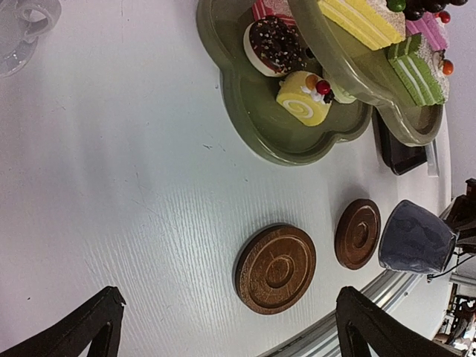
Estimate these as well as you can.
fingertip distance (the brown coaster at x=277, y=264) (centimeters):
19.3
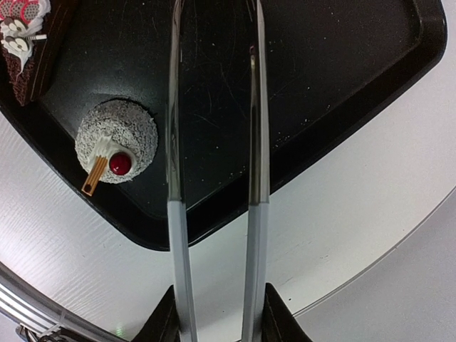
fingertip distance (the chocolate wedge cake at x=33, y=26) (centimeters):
16.4
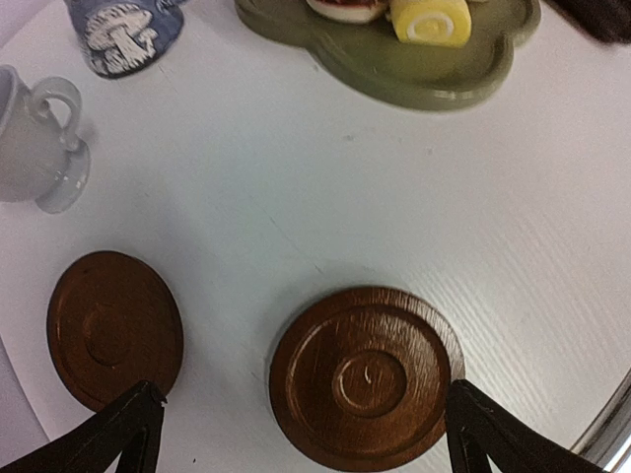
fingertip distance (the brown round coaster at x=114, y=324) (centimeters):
15.4
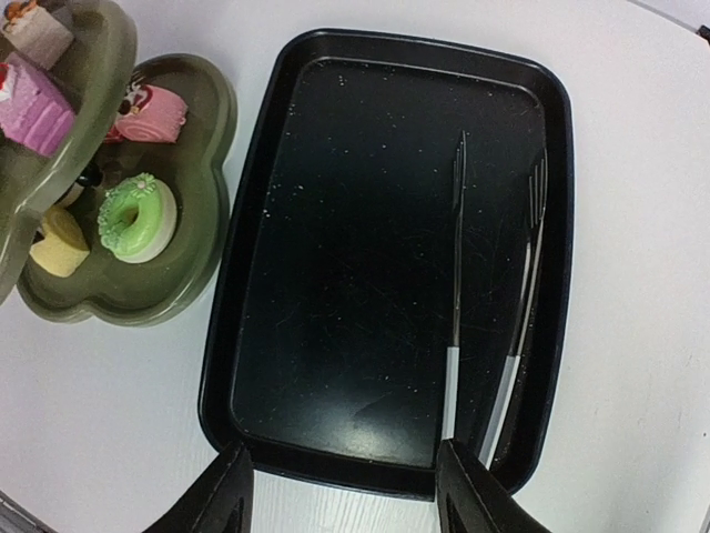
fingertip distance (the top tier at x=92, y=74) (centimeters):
21.1
